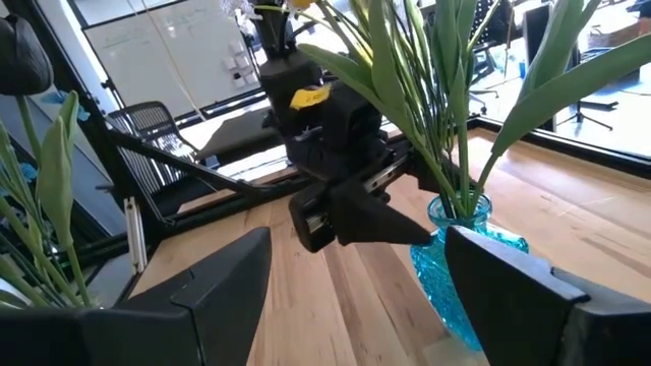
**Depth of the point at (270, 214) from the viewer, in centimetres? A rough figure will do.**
approximately 64 centimetres

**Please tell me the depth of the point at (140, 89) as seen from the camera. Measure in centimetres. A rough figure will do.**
approximately 286 centimetres

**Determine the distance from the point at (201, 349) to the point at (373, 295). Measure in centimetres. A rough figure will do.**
approximately 33 centimetres

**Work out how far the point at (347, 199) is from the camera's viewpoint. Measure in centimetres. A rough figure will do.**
approximately 26 centimetres

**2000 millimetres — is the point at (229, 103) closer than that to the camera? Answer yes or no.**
no

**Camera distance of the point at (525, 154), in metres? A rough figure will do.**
approximately 0.55 metres

